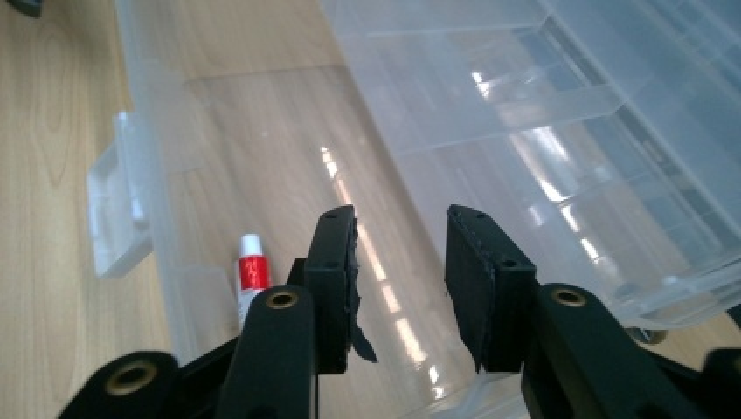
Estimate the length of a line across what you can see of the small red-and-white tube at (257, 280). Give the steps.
Real span ~ 1.9 cm
Opposite edges: (238, 280), (270, 280)
Apparent span = 270 - 238 = 32 px
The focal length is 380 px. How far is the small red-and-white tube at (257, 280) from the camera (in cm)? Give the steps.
Depth = focal length * real span / apparent span = 380 * 1.9 / 32 = 22.6 cm
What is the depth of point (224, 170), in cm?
28.9
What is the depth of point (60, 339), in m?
0.217
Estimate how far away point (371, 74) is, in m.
0.364
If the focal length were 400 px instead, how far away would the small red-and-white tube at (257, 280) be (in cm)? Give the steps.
Depth = focal length * real span / apparent span = 400 * 1.9 / 32 = 23.8 cm
